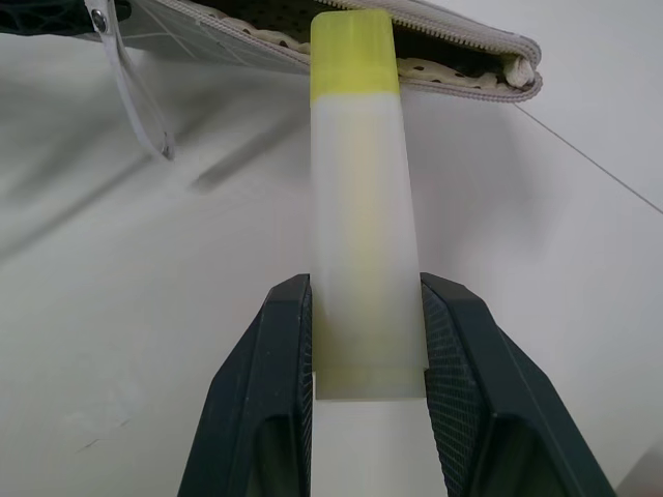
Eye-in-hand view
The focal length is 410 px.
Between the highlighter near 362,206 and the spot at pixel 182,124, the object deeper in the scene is the spot at pixel 182,124.
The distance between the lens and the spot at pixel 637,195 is 22.9 centimeters.
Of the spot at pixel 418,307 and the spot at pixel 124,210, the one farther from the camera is the spot at pixel 124,210.
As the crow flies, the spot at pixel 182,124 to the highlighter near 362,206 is 15.3 centimeters.
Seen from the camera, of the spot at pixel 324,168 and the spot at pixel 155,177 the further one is the spot at pixel 155,177.
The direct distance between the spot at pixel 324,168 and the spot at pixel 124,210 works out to 12.4 centimeters.
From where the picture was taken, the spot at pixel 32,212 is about 17.6 centimeters away.
